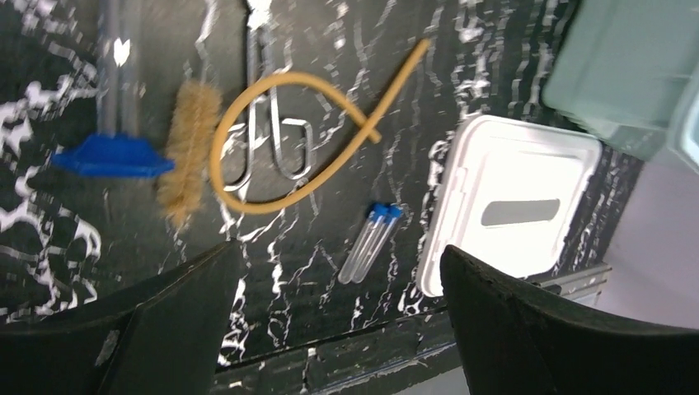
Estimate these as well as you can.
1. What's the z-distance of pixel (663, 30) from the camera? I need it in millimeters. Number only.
309
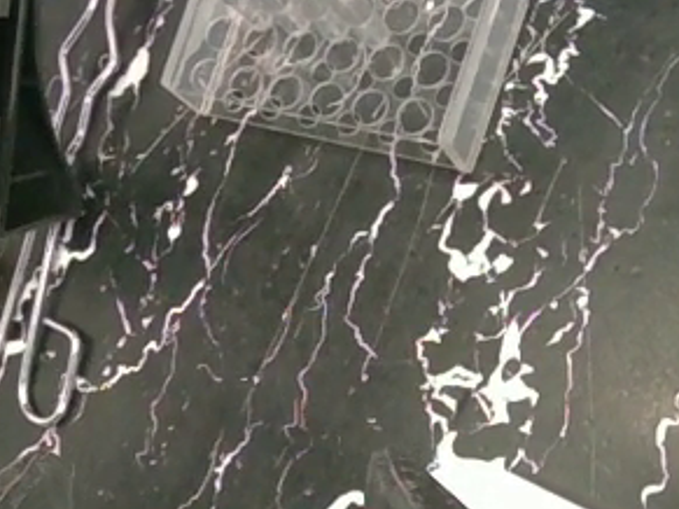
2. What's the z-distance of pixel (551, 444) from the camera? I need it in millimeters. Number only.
373
